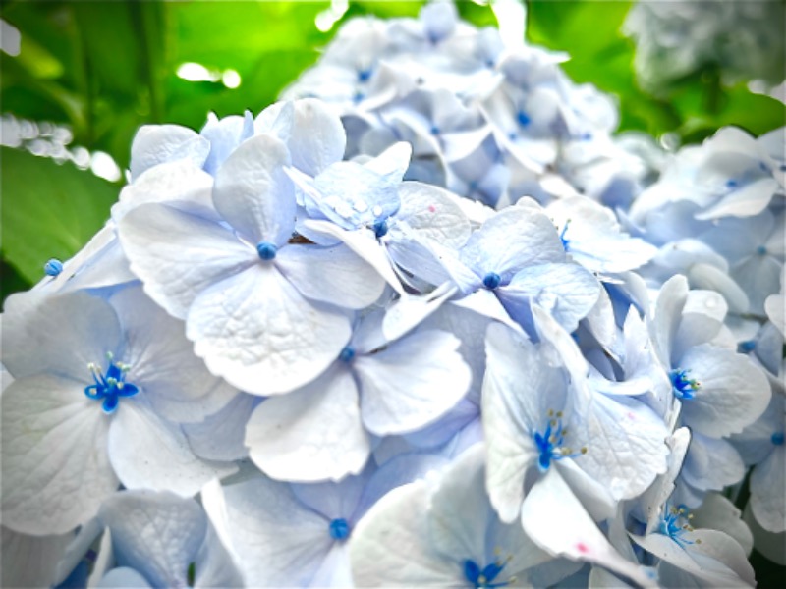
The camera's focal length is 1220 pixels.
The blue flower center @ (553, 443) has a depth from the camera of 164 millimetres.
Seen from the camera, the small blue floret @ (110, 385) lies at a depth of 164 millimetres.
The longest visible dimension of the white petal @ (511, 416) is 25 millimetres.
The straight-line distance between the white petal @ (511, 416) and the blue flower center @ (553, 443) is 8 millimetres.
